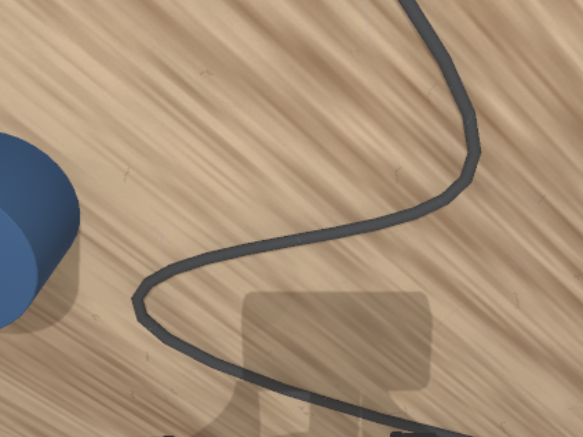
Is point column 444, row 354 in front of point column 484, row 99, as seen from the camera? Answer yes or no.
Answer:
No
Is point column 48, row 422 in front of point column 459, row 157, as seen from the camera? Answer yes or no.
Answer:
No
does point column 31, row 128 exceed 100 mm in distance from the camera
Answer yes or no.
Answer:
Yes
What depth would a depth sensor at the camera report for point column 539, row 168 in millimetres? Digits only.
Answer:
223
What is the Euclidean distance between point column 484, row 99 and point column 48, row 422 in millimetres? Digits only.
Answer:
244
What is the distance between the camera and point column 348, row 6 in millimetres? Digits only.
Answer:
197
